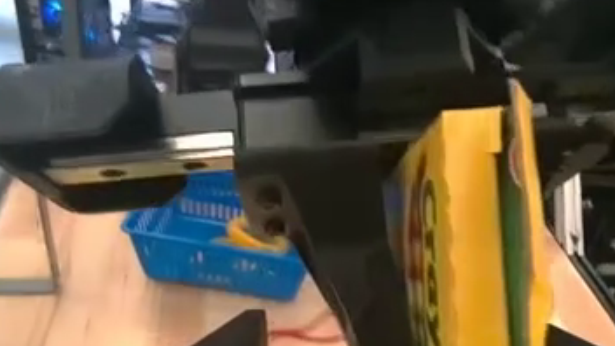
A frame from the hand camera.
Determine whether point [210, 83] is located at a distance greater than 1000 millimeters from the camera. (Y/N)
N
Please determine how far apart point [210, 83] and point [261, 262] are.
Best guess: 174 millimeters.
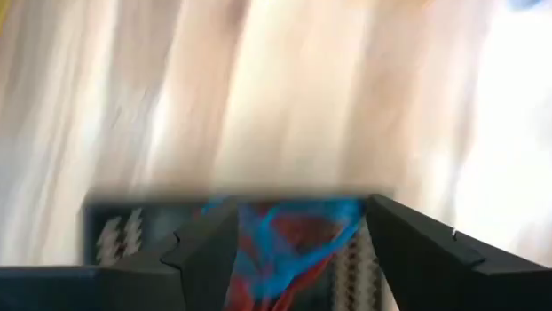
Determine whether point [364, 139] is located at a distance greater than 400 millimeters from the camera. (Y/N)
N
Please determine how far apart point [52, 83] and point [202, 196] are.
Best guess: 116 millimeters.
